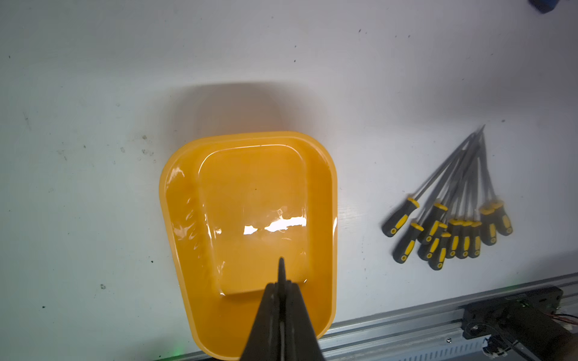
the spot at pixel (x=75, y=221) vs the spot at pixel (x=128, y=42) farther: The spot at pixel (x=75, y=221)
the spot at pixel (x=344, y=287) vs the spot at pixel (x=182, y=178) farther: The spot at pixel (x=344, y=287)
viewer distance to the spot at pixel (x=293, y=95): 24 cm
the spot at pixel (x=463, y=91) depth value: 27 cm
distance between the spot at pixel (x=85, y=294) and the spot at pixel (x=293, y=95): 36 cm
